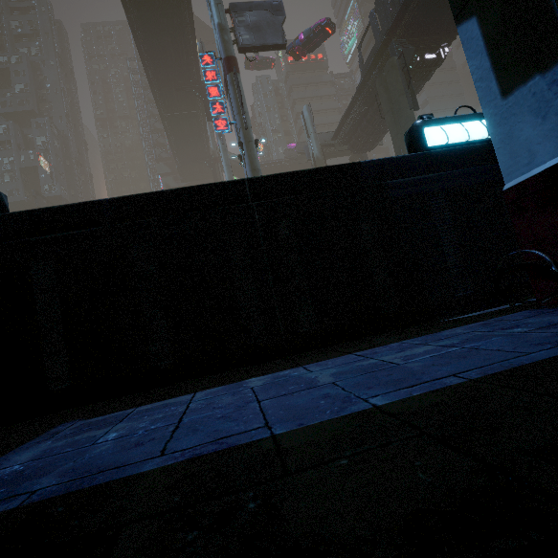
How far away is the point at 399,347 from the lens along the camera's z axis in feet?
7.49

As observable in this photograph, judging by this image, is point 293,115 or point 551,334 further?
point 293,115

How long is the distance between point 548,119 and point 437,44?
25.7 metres

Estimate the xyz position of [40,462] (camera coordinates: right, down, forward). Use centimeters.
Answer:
(-109, 84, 134)

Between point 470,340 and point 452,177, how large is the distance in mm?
2409

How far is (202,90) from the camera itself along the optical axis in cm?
3573

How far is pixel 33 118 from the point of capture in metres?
58.2

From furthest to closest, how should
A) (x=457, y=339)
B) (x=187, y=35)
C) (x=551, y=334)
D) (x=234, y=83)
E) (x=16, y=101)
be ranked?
(x=16, y=101), (x=187, y=35), (x=234, y=83), (x=457, y=339), (x=551, y=334)

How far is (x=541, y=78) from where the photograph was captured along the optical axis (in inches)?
98.9

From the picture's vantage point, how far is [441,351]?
1.86 m

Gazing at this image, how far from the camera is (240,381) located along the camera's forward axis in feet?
7.59

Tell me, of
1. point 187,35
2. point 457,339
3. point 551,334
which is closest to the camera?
point 551,334

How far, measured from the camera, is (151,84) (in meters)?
35.9

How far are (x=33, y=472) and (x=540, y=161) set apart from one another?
3899 millimetres

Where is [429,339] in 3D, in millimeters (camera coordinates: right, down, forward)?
(1155, 472, 2378)

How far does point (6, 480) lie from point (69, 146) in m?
73.8

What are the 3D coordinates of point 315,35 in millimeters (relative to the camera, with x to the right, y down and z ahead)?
(3086, -20897, 27284)

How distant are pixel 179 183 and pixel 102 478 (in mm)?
62379

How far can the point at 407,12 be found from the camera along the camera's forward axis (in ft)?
67.1

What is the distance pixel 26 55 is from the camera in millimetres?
58696

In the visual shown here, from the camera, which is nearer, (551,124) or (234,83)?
(551,124)

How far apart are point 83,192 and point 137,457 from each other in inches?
2995
